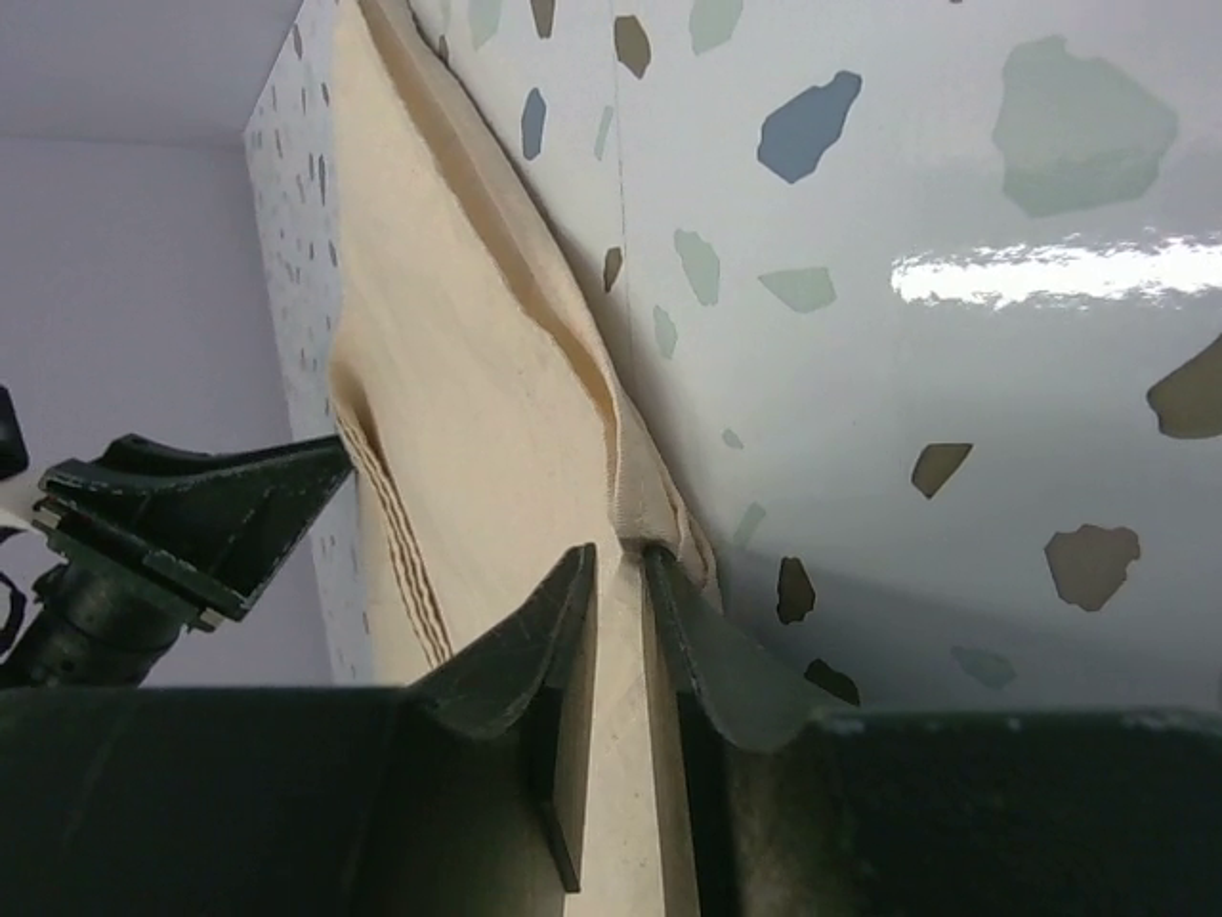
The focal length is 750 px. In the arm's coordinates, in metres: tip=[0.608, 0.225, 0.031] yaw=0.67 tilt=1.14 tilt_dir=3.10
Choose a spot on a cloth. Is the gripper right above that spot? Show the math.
Cloth: pixel (503, 449)
Going straight down, the gripper lands at: (629, 558)
Offset right in the image ≈ -0.074 m
Offset up in the image ≈ 0.008 m
Image right, in the arm's axes = (cos(yaw), sin(yaw)) = (cos(0.67), sin(0.67)) = (0.784, 0.621)
Image up, in the arm's axes = (-sin(yaw), cos(yaw)) = (-0.621, 0.784)
Move = offset right · image right + offset up · image up = -0.074 · (0.784, 0.621) + 0.008 · (-0.621, 0.784) = (-0.063, -0.040) m
Goal = tip + move = (0.608, 0.225) + (-0.063, -0.040) = (0.545, 0.185) m
Length of the move = √((-0.063)² + (-0.040)²) = 0.075 m
Lined up (within 0.02 m)? 0.075 ≥ 0.02, so no
